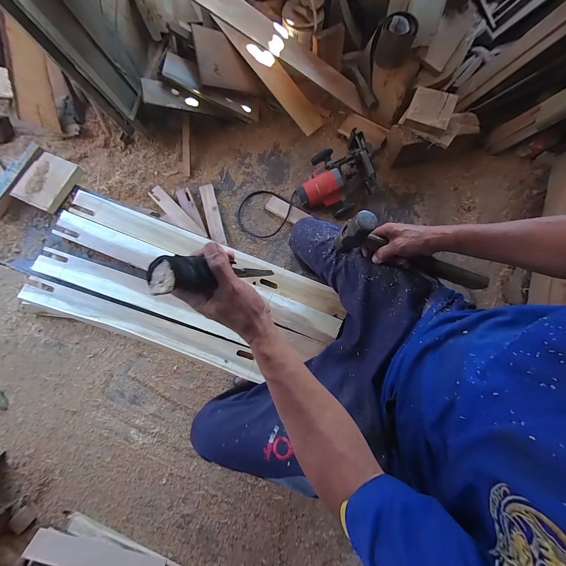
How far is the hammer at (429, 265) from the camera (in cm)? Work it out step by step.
Edge pixels: (337, 237), (489, 281)
Real size across the line of sight ≈ 30.8 cm
Apparent size = √((489 - 337)² + (281 - 237)²) = 158 px
Focal length ≈ 240 px
Depth = focal length · real size / apparent size = 240 · 30.8 / 158 = 46.8 cm
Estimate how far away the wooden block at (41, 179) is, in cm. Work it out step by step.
Edge pixels: (64, 159), (30, 205)
Real size across the line of sight ≈ 14.5 cm
Apparent size = √((64 - 30)² + (205 - 159)²) = 57 px
Depth = focal length · real size / apparent size = 240 · 14.5 / 57 = 61.1 cm
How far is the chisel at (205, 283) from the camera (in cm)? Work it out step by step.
Edge pixels: (147, 270), (273, 275)
Real size across the line of sight ≈ 18.5 cm
Apparent size = √((273 - 147)² + (275 - 270)²) = 126 px
Depth = focal length · real size / apparent size = 240 · 18.5 / 126 = 35.2 cm
